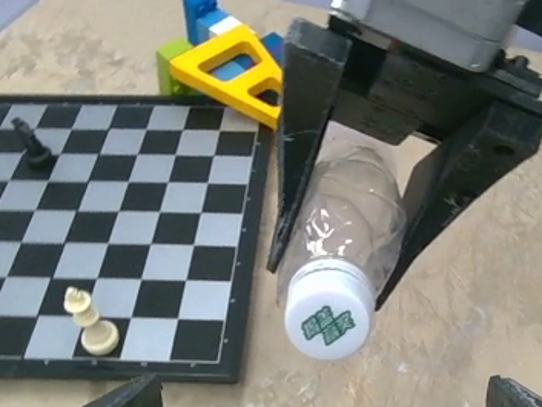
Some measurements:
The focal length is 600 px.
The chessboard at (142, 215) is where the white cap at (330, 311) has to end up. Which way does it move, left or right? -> left
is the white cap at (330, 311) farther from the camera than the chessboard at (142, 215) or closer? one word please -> closer
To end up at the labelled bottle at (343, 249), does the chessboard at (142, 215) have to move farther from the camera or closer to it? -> closer
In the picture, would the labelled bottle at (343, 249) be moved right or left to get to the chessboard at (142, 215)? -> left
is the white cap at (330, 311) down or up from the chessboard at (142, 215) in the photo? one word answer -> down
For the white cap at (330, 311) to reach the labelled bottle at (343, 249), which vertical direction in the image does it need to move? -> up
